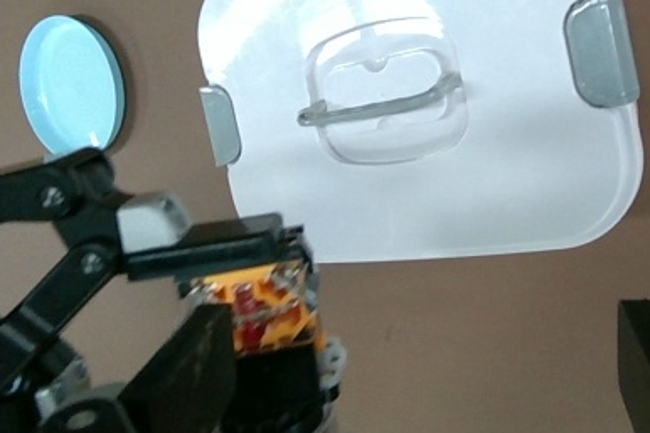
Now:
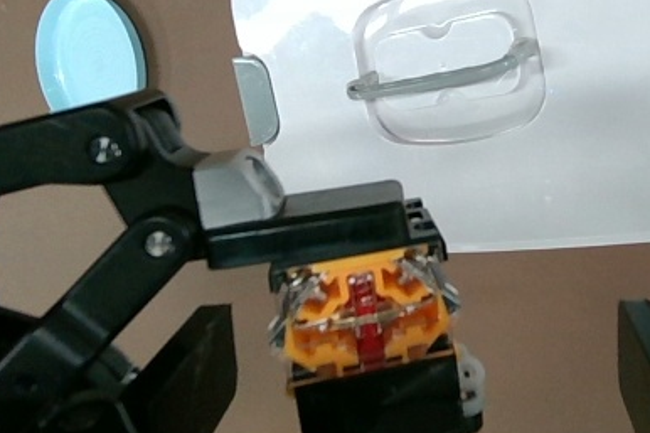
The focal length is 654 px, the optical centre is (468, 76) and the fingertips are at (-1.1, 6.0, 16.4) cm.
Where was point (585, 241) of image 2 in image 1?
[503, 248]
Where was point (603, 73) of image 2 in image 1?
[515, 103]
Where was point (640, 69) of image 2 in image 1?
[545, 100]
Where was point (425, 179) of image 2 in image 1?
[367, 195]
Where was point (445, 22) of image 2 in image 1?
[383, 57]
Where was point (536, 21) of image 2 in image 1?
[459, 57]
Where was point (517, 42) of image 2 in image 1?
[444, 76]
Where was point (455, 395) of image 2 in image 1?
[314, 372]
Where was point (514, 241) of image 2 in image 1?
[446, 249]
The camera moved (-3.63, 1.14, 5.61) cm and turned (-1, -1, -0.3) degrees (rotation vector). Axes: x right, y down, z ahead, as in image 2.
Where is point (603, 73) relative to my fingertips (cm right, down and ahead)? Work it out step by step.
Match in image 1: (515, 103)
Lens distortion: small
Corrected for the turn = (515, 103) rotated by (1, 1, 0.3) degrees = (526, 92)
Shift in x = 526 - 603 = -77 px
Pixels from centre = 526 - 468 = 58 px
Depth = (focal length * move right - pixels from centre * move ahead) / shift = (654 * (-3.63) - 58 * 5.61) / (-77) = (-2374.02 - 325.38) / (-77) = -2699.4 / (-77) = 35.1 cm
Right of the camera = (x - centre x) * depth / focal length = (603 - 468) * 35.1 / 654 = 7.2 cm
Down from the camera = (y - centre y) * depth / focal length = (73 - 76) * 35.1 / 654 = -0.2 cm
From the fingertips = (right, down, depth) - fingertips = (7.2, -0.2, 35.1) - (-1.1, 6.0, 16.4) = (8.3, -6.2, 18.7) cm
Between the fingers? no
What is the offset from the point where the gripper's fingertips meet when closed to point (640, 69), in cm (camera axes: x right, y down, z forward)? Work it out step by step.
Match in image 1: (545, 100)
Lens distortion: small
Corrected for the turn = (545, 100) rotated by (1, 1, 0.3) degrees = (556, 89)
Shift in x = 556 - 640 = -84 px
Pixels from centre = 556 - 468 = 88 px
Depth = (focal length * move right - pixels from centre * move ahead) / shift = (654 * (-3.63) - 88 * 5.61) / (-84) = (-2374.02 - 493.68) / (-84) = -2867.7 / (-84) = 34.1 cm
Right of the camera = (x - centre x) * depth / focal length = (640 - 468) * 34.1 / 654 = 9.0 cm
Down from the camera = (y - centre y) * depth / focal length = (69 - 76) * 34.1 / 654 = -0.4 cm
From the fingertips = (right, down, depth) - fingertips = (9.0, -0.4, 34.1) - (-1.1, 6.0, 16.4) = (10.1, -6.4, 17.7) cm
Between the fingers? no
